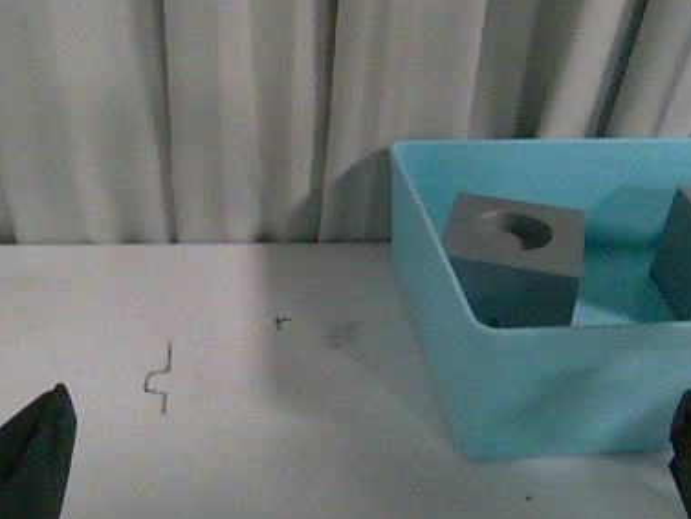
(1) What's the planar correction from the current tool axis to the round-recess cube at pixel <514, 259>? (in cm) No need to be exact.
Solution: Right by 13 centimetres / down by 17 centimetres.
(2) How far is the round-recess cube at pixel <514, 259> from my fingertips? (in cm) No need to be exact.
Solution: 38 centimetres.
